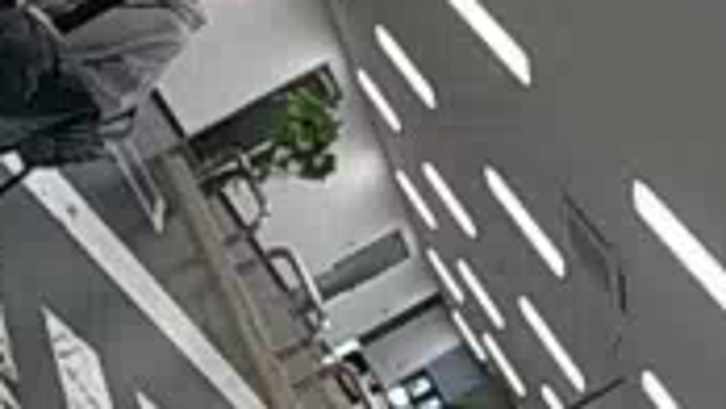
Measured from the camera, pixel x=43, y=348 is three hundred fourteen centimetres away.
The camera depth at pixel x=690, y=6 is three hundred fifty-three centimetres.
The distance from pixel x=43, y=369 to pixel x=552, y=394 is five hundred thirty-seven centimetres.
Pixel x=402, y=173 has a depth from the camera of seven hundred nineteen centimetres.
In this photo, of pixel x=552, y=394 and pixel x=43, y=369, the more distant one is pixel x=552, y=394.
